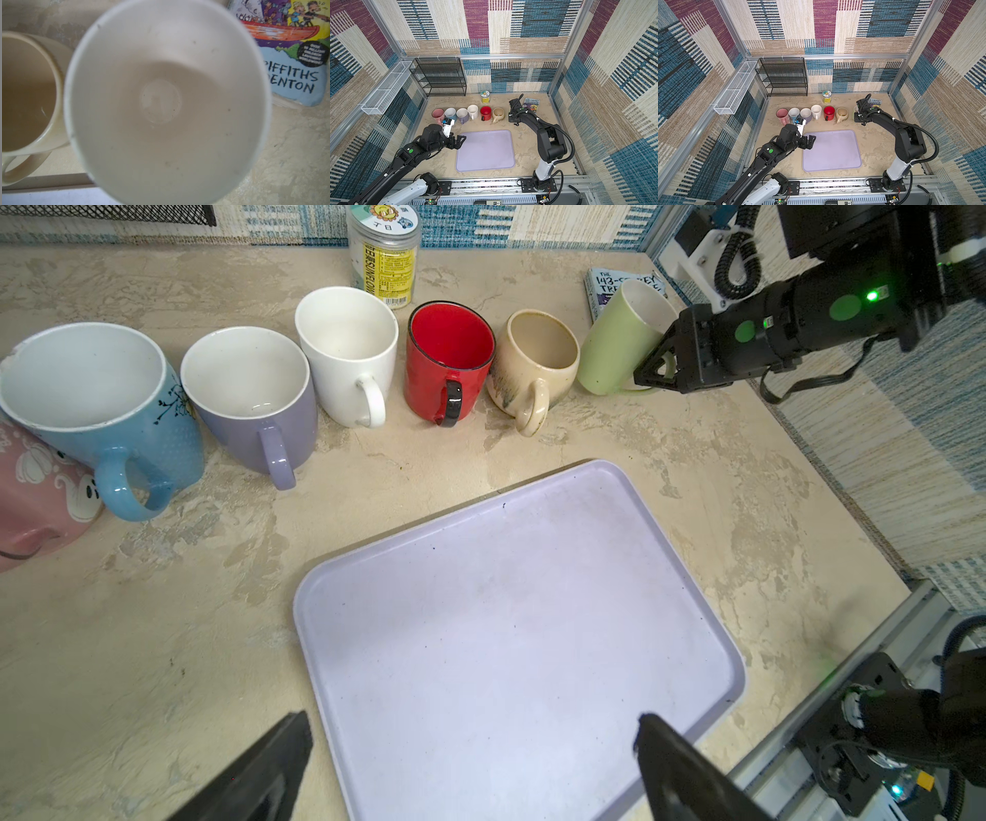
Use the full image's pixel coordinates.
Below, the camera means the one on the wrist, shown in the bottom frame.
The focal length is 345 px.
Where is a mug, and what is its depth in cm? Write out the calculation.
Location: (619, 339)
Edge pixels: (590, 329), (654, 348)
Size in the image = sqrt((654 - 590)**2 + (348 - 329)**2) = 67 px
True size ~ 7.2 cm
Depth = focal length * true size / size in the image = 345 * 7.2 / 67 = 37.1 cm
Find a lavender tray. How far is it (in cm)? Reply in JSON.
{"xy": [533, 631], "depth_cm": 32.3}
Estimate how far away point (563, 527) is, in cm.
37.9
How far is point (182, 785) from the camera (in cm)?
22.4
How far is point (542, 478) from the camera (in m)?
0.405
